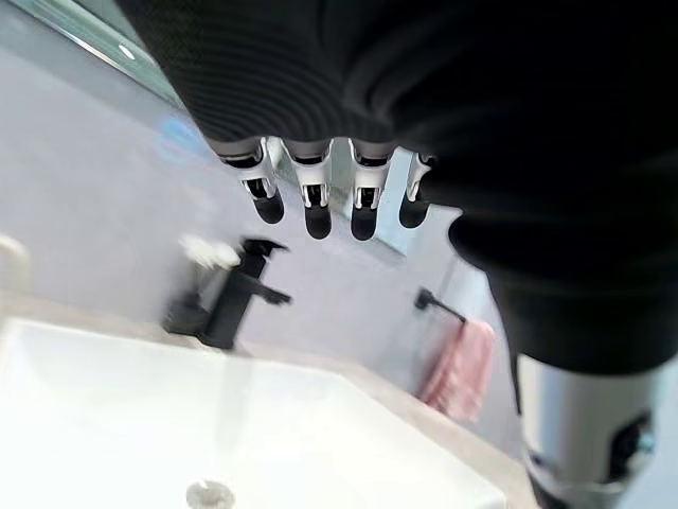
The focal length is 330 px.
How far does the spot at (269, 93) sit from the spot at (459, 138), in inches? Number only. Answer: 1.6
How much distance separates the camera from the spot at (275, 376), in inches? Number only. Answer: 19.9
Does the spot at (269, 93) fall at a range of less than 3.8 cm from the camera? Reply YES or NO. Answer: NO
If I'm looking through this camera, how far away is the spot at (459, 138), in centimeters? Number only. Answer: 6.3
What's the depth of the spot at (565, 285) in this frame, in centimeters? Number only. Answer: 7.6
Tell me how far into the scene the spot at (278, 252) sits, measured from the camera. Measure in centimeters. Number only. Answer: 62.0
